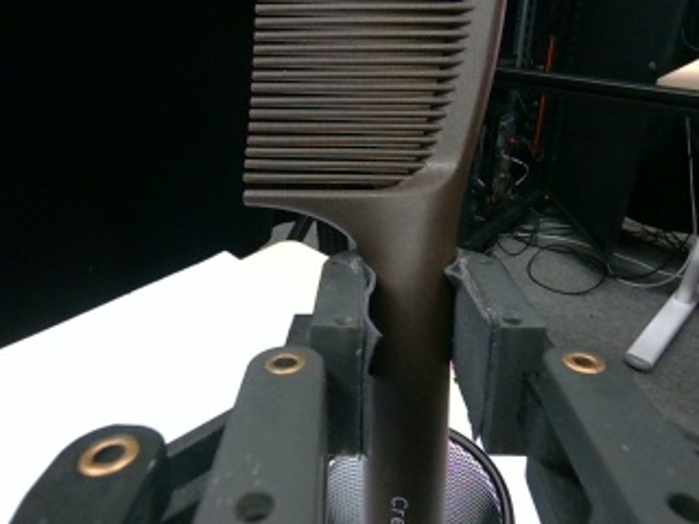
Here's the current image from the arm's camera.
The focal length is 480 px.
For pixel column 293, row 162 versus pixel column 359, row 335, the deeper object is pixel column 293, row 162.
The depth of pixel column 678, row 219 is 161.8 centimetres.
Of pixel column 184, row 206 and pixel column 143, row 402, the one nearer the lens is pixel column 143, row 402.
Measured from the camera, pixel column 46, row 437 is 36.4 centimetres away.
